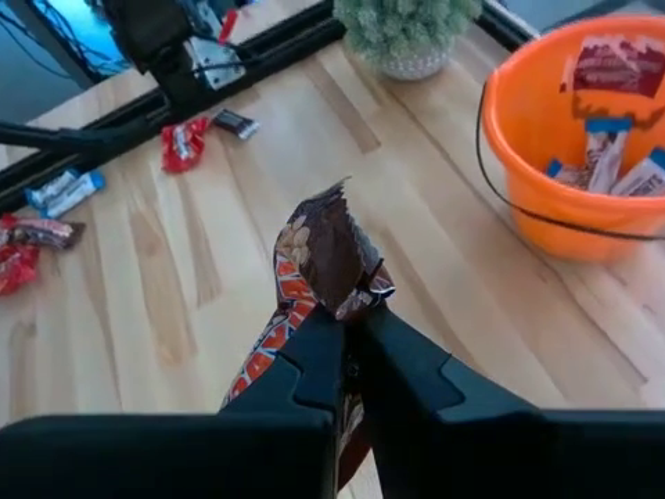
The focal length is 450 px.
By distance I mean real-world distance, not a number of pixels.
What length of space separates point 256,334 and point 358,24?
0.330 metres

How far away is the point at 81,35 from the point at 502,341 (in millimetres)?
1735

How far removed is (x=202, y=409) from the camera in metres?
0.402

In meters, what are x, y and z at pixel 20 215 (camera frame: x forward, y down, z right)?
(0.597, -0.046, -0.429)

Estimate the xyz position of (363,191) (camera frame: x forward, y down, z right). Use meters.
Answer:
(0.477, -0.061, 0.032)

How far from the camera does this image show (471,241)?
16.49 inches

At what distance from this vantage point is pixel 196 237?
19.79 inches

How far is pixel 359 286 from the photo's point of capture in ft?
0.313

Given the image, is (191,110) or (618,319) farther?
(191,110)

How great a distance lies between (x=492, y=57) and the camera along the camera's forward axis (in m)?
0.525

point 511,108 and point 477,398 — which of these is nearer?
point 477,398

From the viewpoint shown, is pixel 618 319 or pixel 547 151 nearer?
pixel 618 319

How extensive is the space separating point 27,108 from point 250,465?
2826mm

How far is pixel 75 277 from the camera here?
0.519 m

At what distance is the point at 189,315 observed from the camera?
454 millimetres

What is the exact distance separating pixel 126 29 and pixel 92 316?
0.315m

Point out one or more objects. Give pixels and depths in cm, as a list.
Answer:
- dark brown candy bar (322,264): 10.0 cm

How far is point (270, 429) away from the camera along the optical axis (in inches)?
1.37
